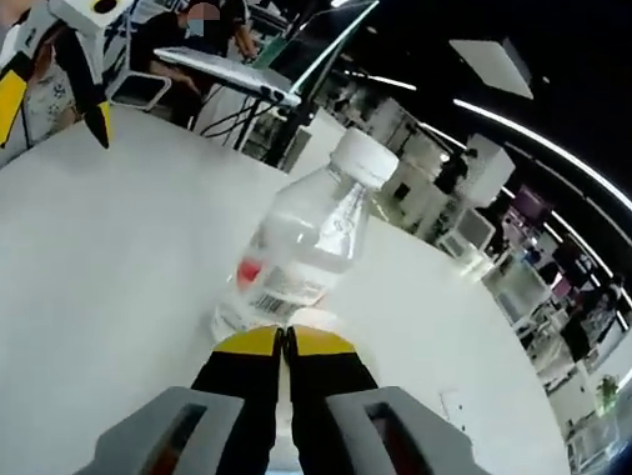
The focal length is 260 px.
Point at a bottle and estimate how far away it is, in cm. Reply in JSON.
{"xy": [307, 240], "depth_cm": 13.2}
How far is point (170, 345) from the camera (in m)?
0.16
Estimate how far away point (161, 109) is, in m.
1.43
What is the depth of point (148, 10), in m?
1.82
